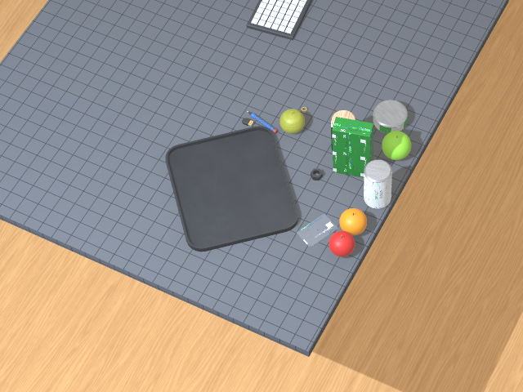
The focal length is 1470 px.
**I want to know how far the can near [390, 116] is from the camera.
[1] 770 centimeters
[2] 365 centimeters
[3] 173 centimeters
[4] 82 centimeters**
[2] 365 centimeters

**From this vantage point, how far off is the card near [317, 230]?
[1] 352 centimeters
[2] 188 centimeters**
[1] 352 centimeters

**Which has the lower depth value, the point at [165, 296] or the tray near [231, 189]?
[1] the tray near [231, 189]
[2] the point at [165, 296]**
[1] the tray near [231, 189]

